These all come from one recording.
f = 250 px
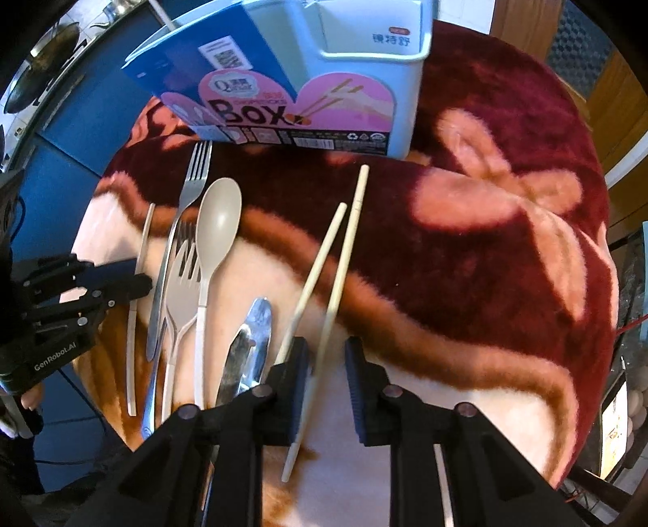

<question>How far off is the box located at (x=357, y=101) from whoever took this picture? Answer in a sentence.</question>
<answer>Its depth is about 3.9 inches.</answer>
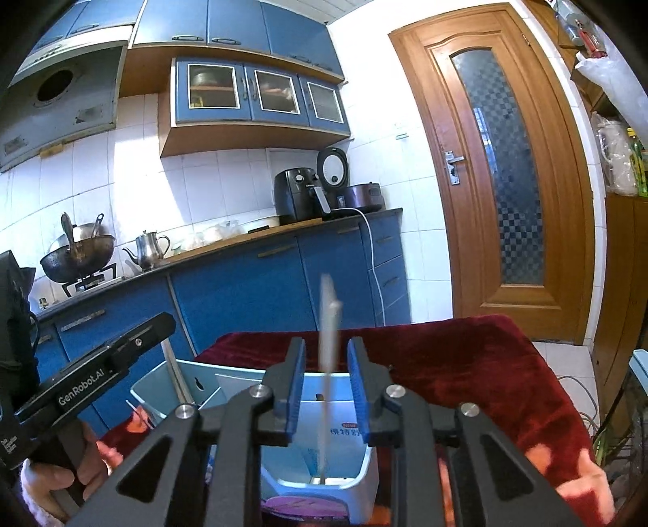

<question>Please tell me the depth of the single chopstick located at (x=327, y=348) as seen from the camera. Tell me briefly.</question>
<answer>About 4.7 inches from the camera.</answer>
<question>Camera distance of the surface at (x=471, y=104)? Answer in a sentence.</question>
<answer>I'd say 33.3 inches.</answer>
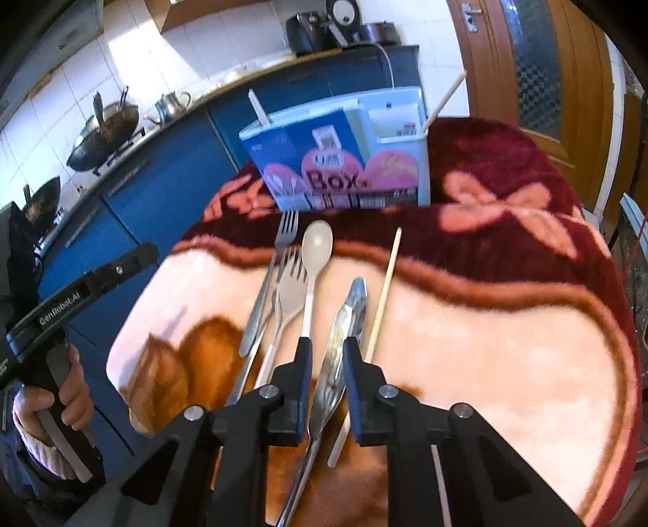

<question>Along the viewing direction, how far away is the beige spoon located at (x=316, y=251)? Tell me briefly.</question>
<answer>Estimated at 8.5 inches.</answer>
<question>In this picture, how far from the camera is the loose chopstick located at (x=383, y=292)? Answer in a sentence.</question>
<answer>That's 7.0 inches.</answer>
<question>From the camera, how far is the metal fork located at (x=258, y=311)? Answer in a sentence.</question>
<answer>Its depth is about 8.2 inches.</answer>
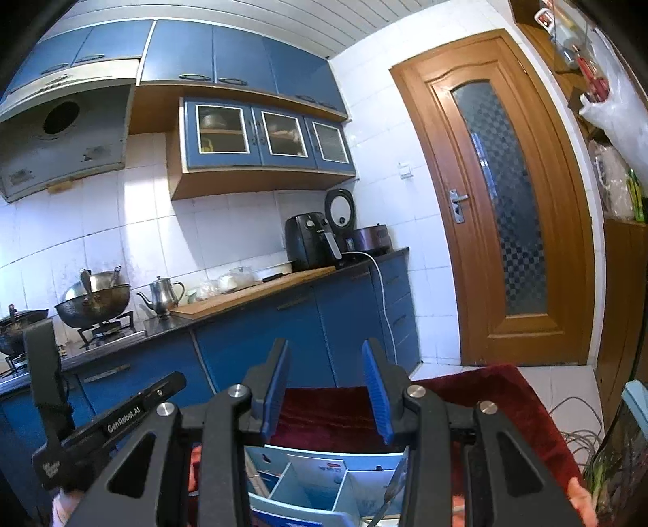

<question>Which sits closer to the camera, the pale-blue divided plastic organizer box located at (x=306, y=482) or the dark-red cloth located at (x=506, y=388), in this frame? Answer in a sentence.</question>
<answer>It looks like the pale-blue divided plastic organizer box is nearer.</answer>
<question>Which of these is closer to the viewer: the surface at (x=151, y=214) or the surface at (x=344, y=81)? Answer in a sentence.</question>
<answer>The surface at (x=151, y=214) is nearer the lens.</answer>
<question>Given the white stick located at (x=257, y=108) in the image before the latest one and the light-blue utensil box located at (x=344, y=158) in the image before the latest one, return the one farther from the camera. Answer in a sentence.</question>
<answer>The white stick is further.</answer>
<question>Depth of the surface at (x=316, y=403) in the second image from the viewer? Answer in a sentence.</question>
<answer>It's roughly 5.9 inches from the lens.</answer>
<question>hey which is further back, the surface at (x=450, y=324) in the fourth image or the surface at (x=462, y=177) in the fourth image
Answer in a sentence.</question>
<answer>That's the surface at (x=450, y=324) in the fourth image.</answer>
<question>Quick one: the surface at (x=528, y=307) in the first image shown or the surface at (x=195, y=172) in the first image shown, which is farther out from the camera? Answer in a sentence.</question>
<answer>The farther one is the surface at (x=195, y=172) in the first image shown.</answer>
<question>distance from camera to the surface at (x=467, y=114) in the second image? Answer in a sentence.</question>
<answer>It's 34.8 inches away.</answer>
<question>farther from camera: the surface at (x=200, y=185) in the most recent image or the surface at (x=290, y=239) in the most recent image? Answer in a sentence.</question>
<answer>The more distant is the surface at (x=290, y=239) in the most recent image.</answer>
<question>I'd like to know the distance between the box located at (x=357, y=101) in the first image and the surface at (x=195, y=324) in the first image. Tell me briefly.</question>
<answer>Roughly 6.1 inches in a straight line.</answer>
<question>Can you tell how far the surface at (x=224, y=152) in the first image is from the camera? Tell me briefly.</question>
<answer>Roughly 6.4 inches.</answer>
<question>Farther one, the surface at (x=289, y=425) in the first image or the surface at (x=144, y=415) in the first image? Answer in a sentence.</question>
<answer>The surface at (x=144, y=415) in the first image is the more distant one.</answer>
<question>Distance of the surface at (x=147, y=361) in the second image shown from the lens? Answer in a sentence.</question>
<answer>The surface at (x=147, y=361) in the second image shown sits about 20.6 inches away.</answer>
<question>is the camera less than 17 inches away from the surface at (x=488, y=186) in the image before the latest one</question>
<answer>yes</answer>
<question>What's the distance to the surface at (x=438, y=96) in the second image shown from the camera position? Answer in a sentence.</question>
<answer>The surface at (x=438, y=96) in the second image shown sits about 36.9 inches away.</answer>
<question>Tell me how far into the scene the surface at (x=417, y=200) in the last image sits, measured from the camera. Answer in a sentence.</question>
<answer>The depth is 51.7 inches.</answer>
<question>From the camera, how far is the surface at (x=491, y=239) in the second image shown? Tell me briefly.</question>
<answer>41.1 inches from the camera.</answer>
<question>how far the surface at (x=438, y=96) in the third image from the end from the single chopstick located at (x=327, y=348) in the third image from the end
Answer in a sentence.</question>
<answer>They're about 56.2 inches apart.</answer>
